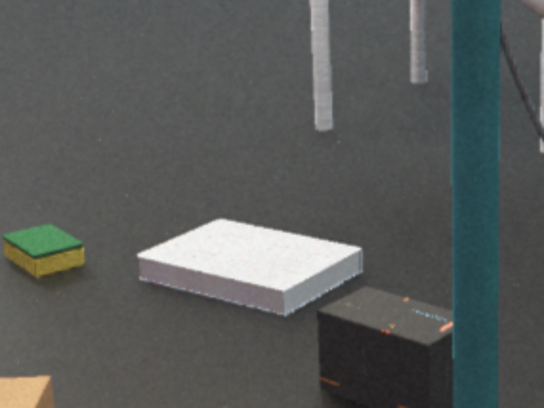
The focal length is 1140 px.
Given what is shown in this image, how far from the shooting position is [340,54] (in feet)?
8.03

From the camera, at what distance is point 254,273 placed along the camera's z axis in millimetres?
1181

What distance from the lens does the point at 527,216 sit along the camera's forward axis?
1383 mm

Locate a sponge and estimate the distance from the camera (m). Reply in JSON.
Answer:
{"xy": [42, 250], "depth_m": 1.285}

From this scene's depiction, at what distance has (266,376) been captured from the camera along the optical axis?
3.343 ft

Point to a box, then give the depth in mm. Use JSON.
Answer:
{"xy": [388, 355], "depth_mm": 919}

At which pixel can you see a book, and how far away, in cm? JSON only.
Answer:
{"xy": [251, 265], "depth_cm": 120.2}
